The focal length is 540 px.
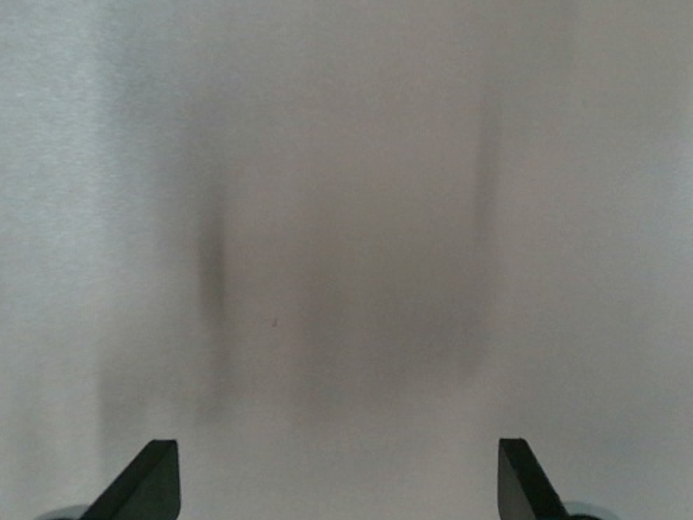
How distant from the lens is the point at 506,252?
19.7cm

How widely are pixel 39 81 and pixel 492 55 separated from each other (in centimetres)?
14.1

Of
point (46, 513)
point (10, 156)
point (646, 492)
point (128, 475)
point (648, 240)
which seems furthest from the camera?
point (646, 492)

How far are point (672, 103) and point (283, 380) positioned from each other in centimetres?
18.1

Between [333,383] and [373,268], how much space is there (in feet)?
0.139

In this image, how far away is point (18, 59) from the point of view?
0.498 feet

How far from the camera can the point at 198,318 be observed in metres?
0.176

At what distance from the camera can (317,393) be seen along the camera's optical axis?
0.624ft

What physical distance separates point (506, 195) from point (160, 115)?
0.119 metres

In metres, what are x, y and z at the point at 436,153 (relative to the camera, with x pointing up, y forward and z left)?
(0.037, 0.184, -0.031)

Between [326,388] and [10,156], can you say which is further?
[326,388]

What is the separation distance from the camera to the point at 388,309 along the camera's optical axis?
0.190 m

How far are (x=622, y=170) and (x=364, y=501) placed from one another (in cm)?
15.9

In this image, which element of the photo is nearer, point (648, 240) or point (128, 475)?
point (128, 475)

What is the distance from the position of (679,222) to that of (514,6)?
111mm

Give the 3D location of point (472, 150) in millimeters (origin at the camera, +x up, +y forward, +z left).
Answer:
(38, 187, -44)

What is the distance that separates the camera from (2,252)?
0.525 feet

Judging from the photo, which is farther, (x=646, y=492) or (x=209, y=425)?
(x=646, y=492)

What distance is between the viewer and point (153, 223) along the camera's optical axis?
0.551 feet

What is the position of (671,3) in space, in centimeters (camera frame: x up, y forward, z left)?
(9.7, 19.5, -12.3)

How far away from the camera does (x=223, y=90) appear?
16.5 cm

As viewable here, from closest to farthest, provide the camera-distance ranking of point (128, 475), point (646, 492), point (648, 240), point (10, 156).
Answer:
1. point (128, 475)
2. point (10, 156)
3. point (648, 240)
4. point (646, 492)

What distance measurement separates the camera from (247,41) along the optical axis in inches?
6.46
